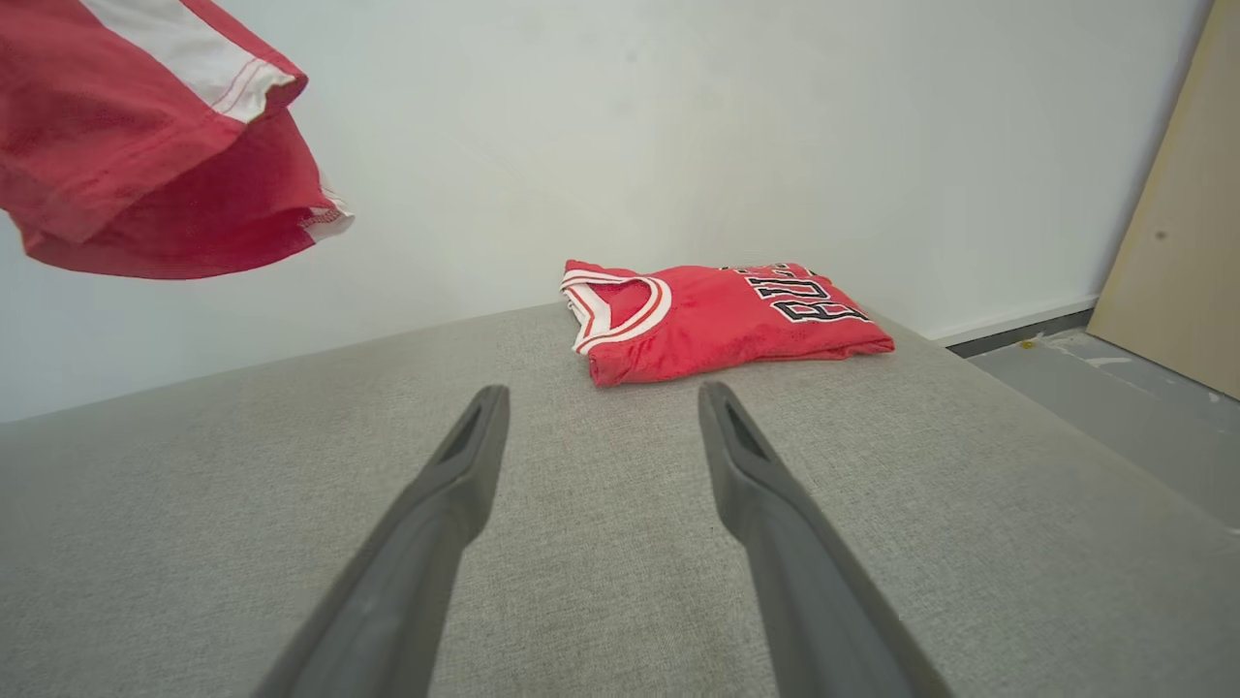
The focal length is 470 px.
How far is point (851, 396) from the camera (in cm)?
29.0
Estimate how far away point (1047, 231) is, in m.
0.783
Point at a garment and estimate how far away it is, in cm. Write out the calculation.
Pixel: (682, 321)
Edge pixels: (580, 322), (880, 328)
Size in the image = √((880 − 580)² + (328 − 322)²) = 300 px
Real size ≈ 20.9 cm
Depth = focal length × real size / size in the image = 470 × 20.9 / 300 = 32.7 cm
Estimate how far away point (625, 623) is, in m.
0.185
